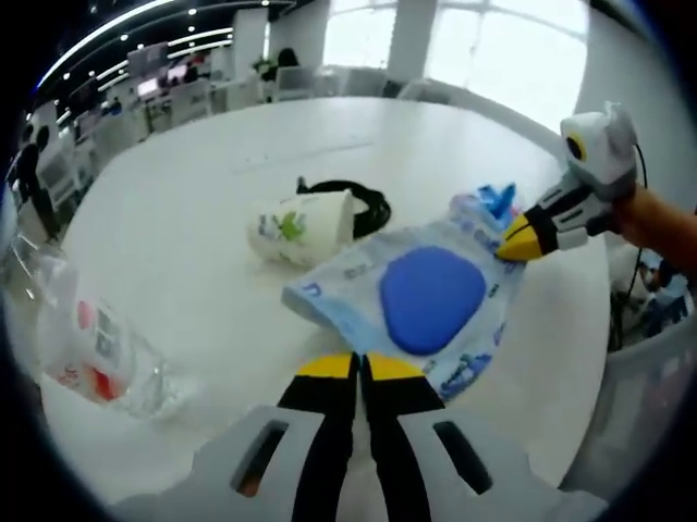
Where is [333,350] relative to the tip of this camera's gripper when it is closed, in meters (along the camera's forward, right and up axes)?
(0.033, -0.015, -0.019)

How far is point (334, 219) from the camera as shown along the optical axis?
6.37 inches

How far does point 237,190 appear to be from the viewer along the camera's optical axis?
28.3cm

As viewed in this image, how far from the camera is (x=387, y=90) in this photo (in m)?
2.056

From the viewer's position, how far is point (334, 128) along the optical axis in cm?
50.4

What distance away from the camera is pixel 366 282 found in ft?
0.496

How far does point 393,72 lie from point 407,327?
10.865ft

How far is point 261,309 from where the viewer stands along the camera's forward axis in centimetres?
17.2

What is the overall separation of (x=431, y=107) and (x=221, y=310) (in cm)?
140.1

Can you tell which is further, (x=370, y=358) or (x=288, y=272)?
(x=288, y=272)

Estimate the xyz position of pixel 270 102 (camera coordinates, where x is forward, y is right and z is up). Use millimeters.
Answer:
(2099, -1005, 1751)

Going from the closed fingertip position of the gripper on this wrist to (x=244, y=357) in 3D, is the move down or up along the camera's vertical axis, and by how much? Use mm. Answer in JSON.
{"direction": "down", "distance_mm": 24}

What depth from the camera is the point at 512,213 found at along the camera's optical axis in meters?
0.314

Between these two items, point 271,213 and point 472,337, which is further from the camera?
point 271,213

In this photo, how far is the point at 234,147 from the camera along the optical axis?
15.54 inches

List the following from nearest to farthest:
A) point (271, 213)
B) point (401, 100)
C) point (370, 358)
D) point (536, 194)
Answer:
point (370, 358) < point (271, 213) < point (536, 194) < point (401, 100)

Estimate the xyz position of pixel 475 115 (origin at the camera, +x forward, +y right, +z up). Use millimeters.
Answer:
(1313, 860, 1023)

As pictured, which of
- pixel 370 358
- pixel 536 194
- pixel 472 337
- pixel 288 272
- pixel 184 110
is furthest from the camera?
pixel 184 110

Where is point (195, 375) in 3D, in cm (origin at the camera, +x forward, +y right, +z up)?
(12.3, -12.1, -9.0)

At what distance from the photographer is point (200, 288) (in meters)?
0.174

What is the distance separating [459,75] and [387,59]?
1.097 metres

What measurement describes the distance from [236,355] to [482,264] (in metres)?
0.226

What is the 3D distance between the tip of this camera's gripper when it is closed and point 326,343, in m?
0.044

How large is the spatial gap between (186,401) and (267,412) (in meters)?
0.117

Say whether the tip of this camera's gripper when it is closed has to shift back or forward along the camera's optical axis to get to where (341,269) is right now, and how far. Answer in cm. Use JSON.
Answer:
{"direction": "forward", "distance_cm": 2.3}

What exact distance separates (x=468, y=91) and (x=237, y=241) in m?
2.683

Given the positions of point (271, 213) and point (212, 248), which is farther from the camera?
point (212, 248)
